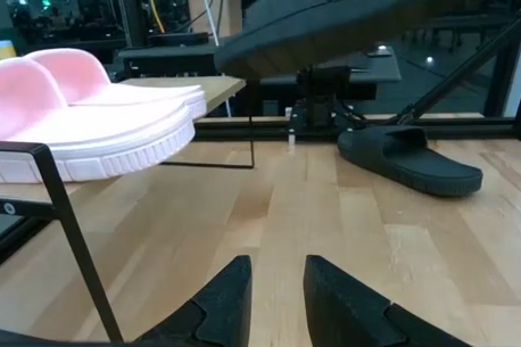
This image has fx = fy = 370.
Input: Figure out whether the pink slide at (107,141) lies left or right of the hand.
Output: left
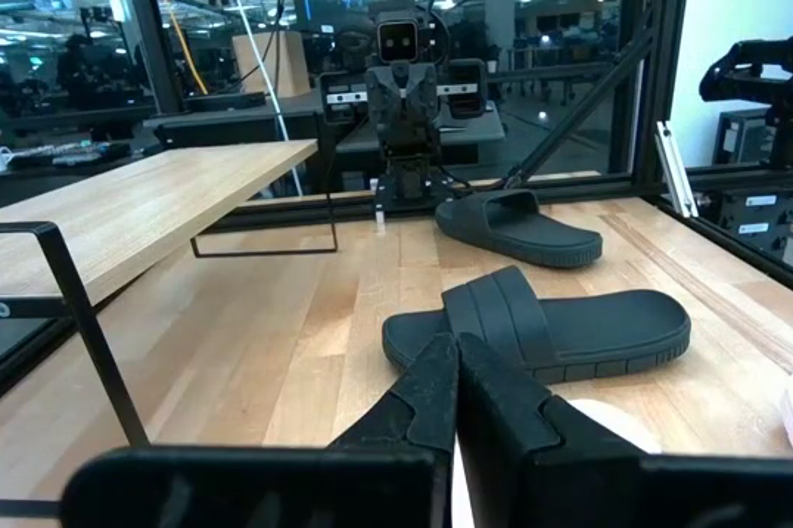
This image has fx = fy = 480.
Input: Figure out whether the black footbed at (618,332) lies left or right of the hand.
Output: right
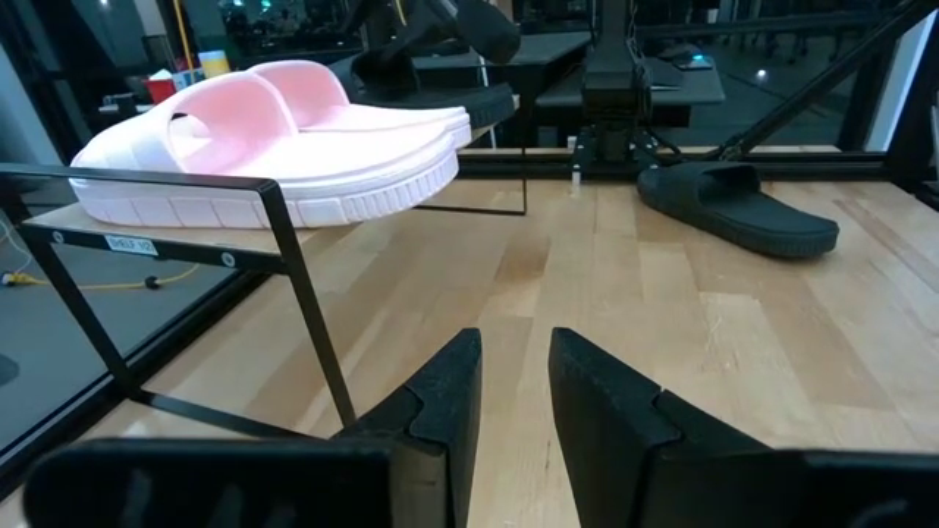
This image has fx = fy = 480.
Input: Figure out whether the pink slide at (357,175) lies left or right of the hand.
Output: left
